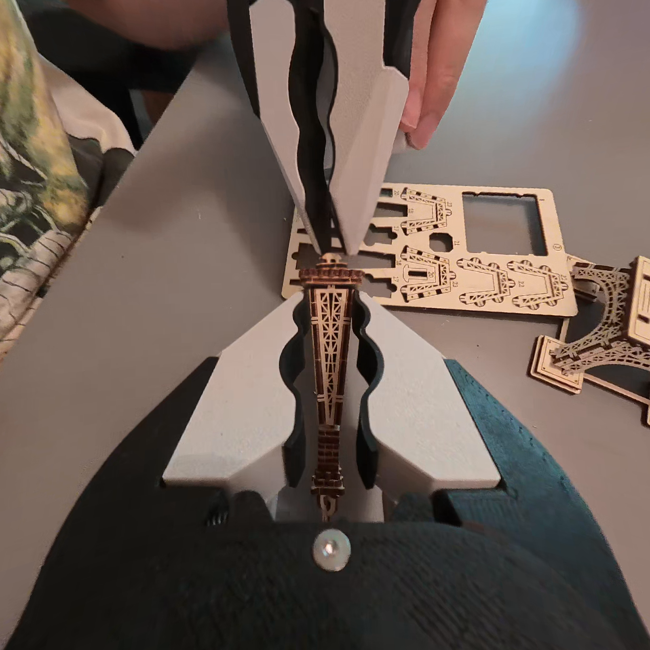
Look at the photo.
Which object, the surface at column 416, row 408 or the surface at column 264, row 270, has more distance to the camera? Answer: The surface at column 264, row 270, by depth.
Give me the direct distance from the wooden tower spire seen at column 329, row 355 to the grey table seen at column 153, row 271. A rough figure will do. Answer: I'd say 13 cm.
I'm trying to tell which is farther from the camera, the wooden parts sheet seen at column 426, row 254 or the wooden tower spire seen at column 329, row 355. Answer: The wooden parts sheet lies farther out.
Depth estimate for the grey table seen at column 153, row 271, please. A rough figure will do. Answer: I'd say 20 cm.
What's the as-the-crow-flies distance from the surface at column 307, row 71 to the wooden parts sheet seen at column 426, row 254? A rough figure will do. Answer: Just about 11 cm.
Would you say the surface at column 580, row 411 or the surface at column 146, row 267 is farther from the camera? Answer: The surface at column 146, row 267 is more distant.
Q: distance between the surface at column 146, row 267 and the surface at column 416, row 408? A rough figure will do. Answer: Looks like 19 cm.
